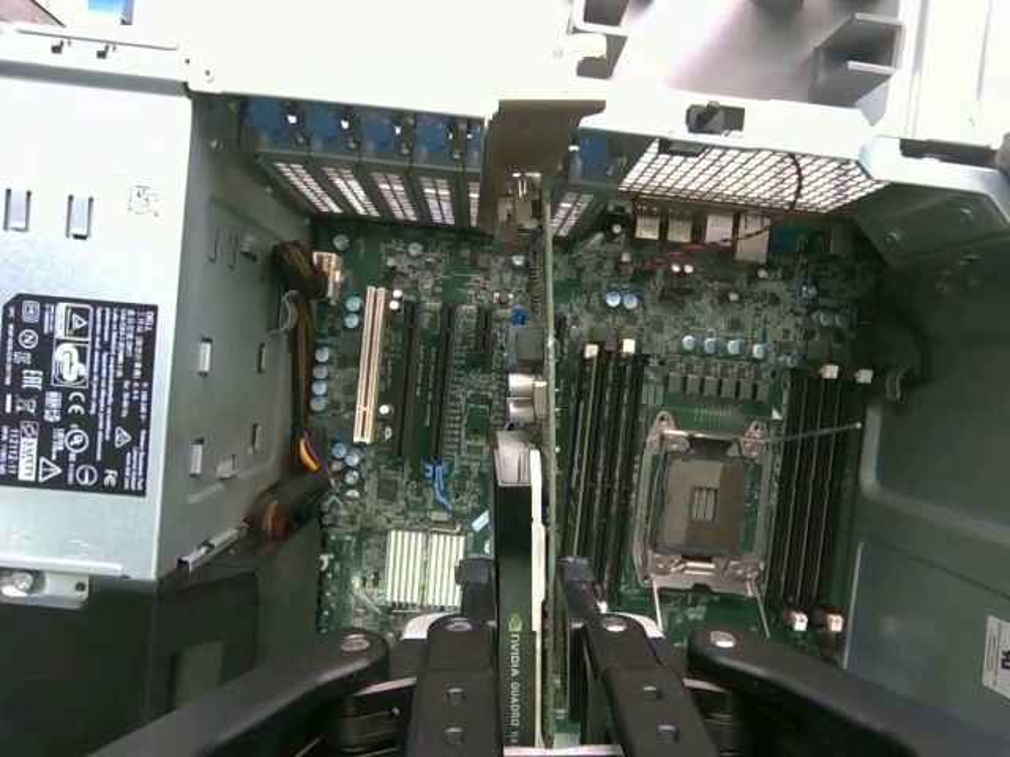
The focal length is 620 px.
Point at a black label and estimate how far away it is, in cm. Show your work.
Pixel: (79, 355)
Edge pixels: (67, 490), (80, 301)
Apparent span = √((80 - 67)² + (490 - 301)²) = 189 px
True span ≈ 6.3 cm
Distance from the camera = focal length × true span / apparent span = 620 × 6.3 / 189 = 20.7 cm
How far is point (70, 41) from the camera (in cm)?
20.0
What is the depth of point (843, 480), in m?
0.360
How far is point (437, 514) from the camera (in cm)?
35.2
